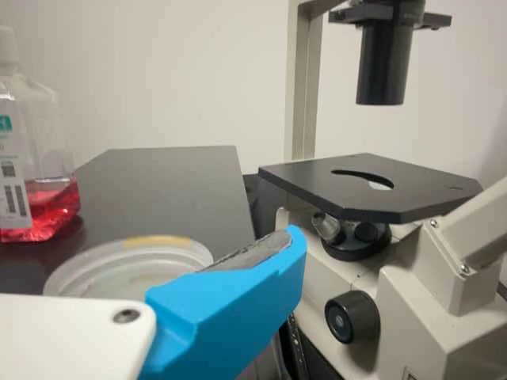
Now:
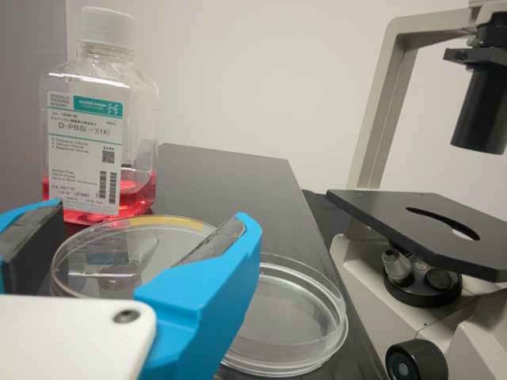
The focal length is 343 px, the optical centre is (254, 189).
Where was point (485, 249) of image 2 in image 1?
[392, 195]
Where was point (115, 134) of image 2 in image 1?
[9, 147]
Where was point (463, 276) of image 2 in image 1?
[390, 225]
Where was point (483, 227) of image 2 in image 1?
[401, 176]
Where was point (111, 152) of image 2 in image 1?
[10, 166]
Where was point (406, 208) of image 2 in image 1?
[331, 171]
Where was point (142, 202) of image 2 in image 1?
[64, 210]
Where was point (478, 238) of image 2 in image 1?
[392, 186]
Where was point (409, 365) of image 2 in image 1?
[342, 316]
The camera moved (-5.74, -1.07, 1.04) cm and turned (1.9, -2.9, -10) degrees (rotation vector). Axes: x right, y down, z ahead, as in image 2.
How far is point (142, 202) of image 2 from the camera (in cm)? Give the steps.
Same point in image 1: (64, 210)
Lens distortion: small
Corrected for the turn = (64, 210) rotated by (-1.9, 2.9, 10) degrees = (84, 190)
Shift in x = 84 − 142 = -58 px
Pixels from centre = 84 − 254 = -170 px
Depth = (focal length × move right − pixels from centre × move ahead) / shift = (343 × (-5.74) − (-170) × 1.04) / (-58) = (-1968.82 − (-176.8)) / (-58) = -1792.02 / (-58) = 30.9 cm
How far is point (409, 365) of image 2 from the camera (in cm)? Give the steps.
Same point in image 1: (342, 316)
Lens distortion: small
Corrected for the turn = (342, 316) rotated by (-1.9, 2.9, 10) degrees = (337, 346)
Shift in x = 337 − 409 = -72 px
Pixels from centre = 337 − 254 = 83 px
Depth = (focal length × move right − pixels from centre × move ahead) / shift = (343 × (-5.74) − 83 × 1.04) / (-72) = (-1968.82 − 86.32) / (-72) = -2055.14 / (-72) = 28.5 cm
